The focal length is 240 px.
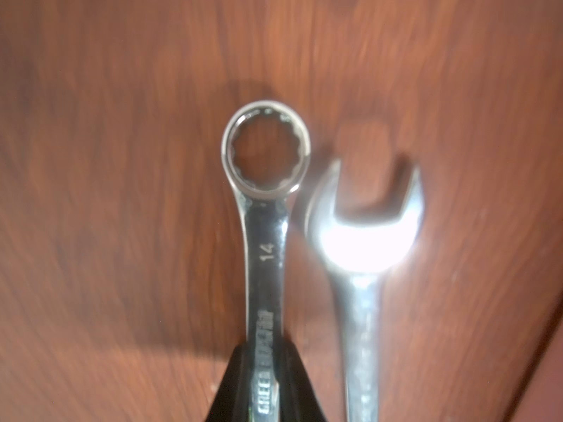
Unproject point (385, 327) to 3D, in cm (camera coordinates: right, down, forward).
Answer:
(4.0, 4.3, 9.4)

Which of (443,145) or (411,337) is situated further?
(411,337)

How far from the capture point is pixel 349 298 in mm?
85

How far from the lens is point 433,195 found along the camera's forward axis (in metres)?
0.075

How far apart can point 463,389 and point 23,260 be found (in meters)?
0.183

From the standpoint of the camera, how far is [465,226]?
8.0 centimetres

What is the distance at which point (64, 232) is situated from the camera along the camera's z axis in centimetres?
7.2

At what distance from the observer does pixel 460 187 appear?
7.4 cm

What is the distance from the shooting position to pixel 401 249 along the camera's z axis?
77 mm

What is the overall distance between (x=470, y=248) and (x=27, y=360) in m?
0.176

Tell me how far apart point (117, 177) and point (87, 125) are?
0.015m

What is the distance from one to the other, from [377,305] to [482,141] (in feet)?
0.189

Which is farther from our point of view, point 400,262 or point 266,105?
point 400,262

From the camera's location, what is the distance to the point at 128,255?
7.6cm

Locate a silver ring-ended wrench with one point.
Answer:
(263, 256)

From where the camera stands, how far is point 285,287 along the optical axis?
0.084 meters

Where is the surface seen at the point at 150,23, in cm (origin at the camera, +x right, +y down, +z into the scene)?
(-3.1, -4.1, 5.4)
